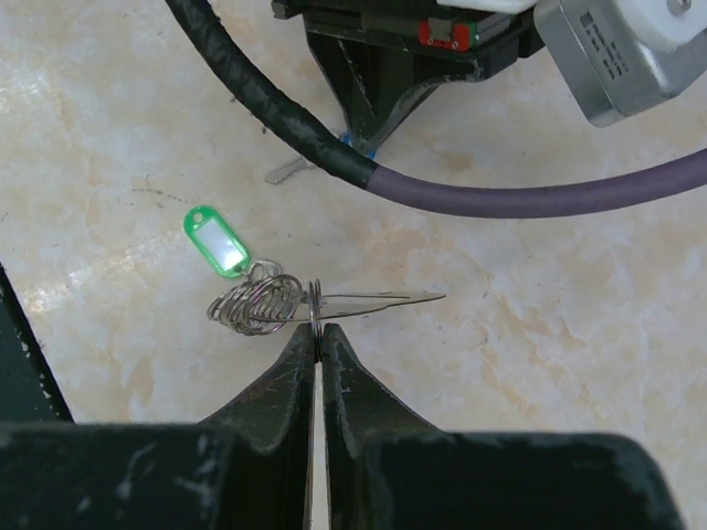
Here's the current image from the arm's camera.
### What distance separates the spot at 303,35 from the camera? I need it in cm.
29.8 cm

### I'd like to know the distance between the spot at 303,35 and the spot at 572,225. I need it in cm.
21.8 cm

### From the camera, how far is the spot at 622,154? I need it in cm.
34.0 cm

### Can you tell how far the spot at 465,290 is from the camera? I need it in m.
0.314 m

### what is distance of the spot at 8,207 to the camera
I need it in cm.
26.2 cm

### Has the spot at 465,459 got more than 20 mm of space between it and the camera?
yes

